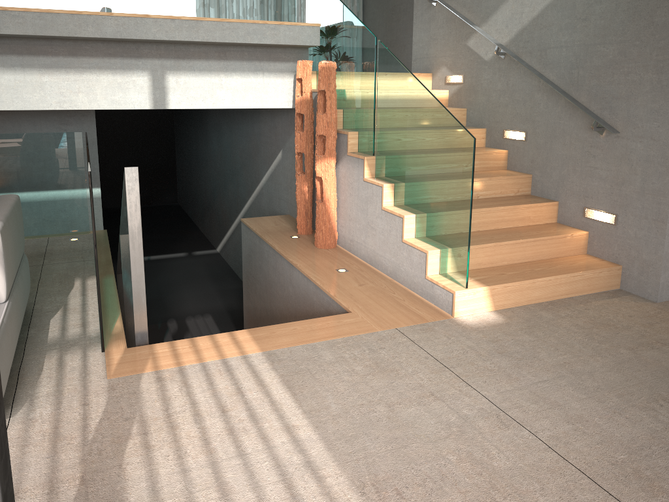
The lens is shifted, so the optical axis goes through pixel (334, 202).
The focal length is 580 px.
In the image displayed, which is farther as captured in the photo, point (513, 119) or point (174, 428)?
point (513, 119)

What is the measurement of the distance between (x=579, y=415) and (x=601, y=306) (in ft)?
4.83

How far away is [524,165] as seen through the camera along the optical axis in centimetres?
496

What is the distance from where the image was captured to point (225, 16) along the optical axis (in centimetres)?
512

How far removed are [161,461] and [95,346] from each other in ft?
3.89

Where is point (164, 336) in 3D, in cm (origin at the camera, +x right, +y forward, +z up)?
(-201, 683, -158)

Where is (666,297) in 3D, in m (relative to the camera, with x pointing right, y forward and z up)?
(2.24, 3.90, -0.64)

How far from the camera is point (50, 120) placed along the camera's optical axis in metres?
6.29

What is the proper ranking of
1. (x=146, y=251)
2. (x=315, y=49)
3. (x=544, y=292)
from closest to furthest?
(x=544, y=292) < (x=315, y=49) < (x=146, y=251)

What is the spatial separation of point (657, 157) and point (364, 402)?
2.60m

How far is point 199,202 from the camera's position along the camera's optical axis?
11.7m

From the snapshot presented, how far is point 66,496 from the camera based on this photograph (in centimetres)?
201

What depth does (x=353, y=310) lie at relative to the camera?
3.71m

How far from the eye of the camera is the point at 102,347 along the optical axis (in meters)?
3.09

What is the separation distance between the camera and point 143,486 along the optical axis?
2.06 meters

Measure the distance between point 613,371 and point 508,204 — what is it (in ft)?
5.87

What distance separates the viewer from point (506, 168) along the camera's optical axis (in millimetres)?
5169

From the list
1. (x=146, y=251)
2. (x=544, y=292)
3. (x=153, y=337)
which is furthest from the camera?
(x=146, y=251)

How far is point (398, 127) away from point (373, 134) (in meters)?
0.41

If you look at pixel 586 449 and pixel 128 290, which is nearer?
pixel 586 449

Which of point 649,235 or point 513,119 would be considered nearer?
point 649,235

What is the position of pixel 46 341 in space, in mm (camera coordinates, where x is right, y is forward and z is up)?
(-1606, 3221, -775)

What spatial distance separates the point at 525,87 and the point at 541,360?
263 cm
